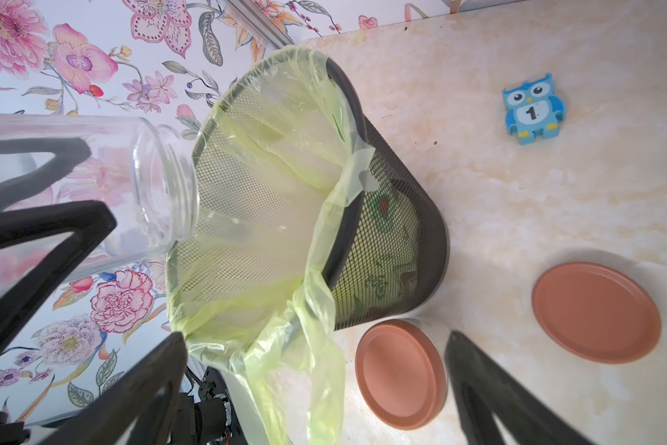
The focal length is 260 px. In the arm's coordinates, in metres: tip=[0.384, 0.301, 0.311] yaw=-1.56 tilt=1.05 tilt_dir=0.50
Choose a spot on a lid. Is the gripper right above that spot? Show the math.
Lid: at (595, 312)
Spot straight below the gripper: (475, 333)
Error right in the image ≈ 0.104 m
Error up in the image ≈ 0.020 m
Image right, in the arm's axes = (cos(yaw), sin(yaw)) = (cos(-1.56), sin(-1.56)) = (0.011, -1.000)
Image up, in the arm's axes = (-sin(yaw), cos(yaw)) = (1.000, 0.011)
Move = error right × image right + error up × image up = 0.104 × (0.011, -1.000) + 0.020 × (1.000, 0.011) = (0.021, -0.104) m
New position = tip + move = (0.384, 0.301) + (0.021, -0.104) = (0.405, 0.197) m
Length of the move = √(0.021² + (-0.104)²) = 0.106 m
Lined up (within 0.02 m)? 0.106 ≥ 0.02, so no
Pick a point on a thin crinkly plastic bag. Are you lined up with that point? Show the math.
Thin crinkly plastic bag: at (282, 156)
Spot straight below the gripper: (475, 333)
Error right in the image ≈ -0.133 m
Error up in the image ≈ 0.179 m
Image right, in the arm's axes = (cos(yaw), sin(yaw)) = (cos(-1.56), sin(-1.56)) = (0.011, -1.000)
Image up, in the arm's axes = (-sin(yaw), cos(yaw)) = (1.000, 0.011)
Move = error right × image right + error up × image up = -0.133 × (0.011, -1.000) + 0.179 × (1.000, 0.011) = (0.178, 0.135) m
New position = tip + move = (0.384, 0.301) + (0.178, 0.135) = (0.562, 0.436) m
Length of the move = √(0.178² + 0.135²) = 0.223 m
Lined up (within 0.02 m)? 0.223 ≥ 0.02, so no
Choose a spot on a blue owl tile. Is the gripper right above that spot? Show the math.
Blue owl tile: at (536, 111)
Spot straight below the gripper: (475, 333)
Error right in the image ≈ 0.113 m
Error up in the image ≈ 0.223 m
Image right, in the arm's axes = (cos(yaw), sin(yaw)) = (cos(-1.56), sin(-1.56)) = (0.011, -1.000)
Image up, in the arm's axes = (-sin(yaw), cos(yaw)) = (1.000, 0.011)
Move = error right × image right + error up × image up = 0.113 × (0.011, -1.000) + 0.223 × (1.000, 0.011) = (0.224, -0.111) m
New position = tip + move = (0.384, 0.301) + (0.224, -0.111) = (0.608, 0.190) m
Length of the move = √(0.224² + (-0.111)²) = 0.250 m
Lined up (within 0.02 m)? 0.250 ≥ 0.02, so no
